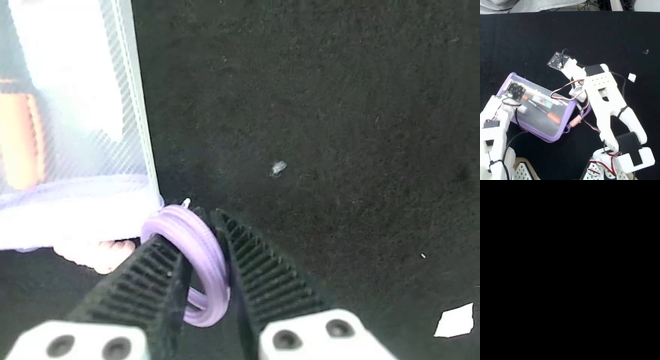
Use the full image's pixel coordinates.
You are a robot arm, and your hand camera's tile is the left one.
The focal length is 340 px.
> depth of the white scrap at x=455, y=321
~0.217 m.
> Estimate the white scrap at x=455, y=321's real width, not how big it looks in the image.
~0.024 m.
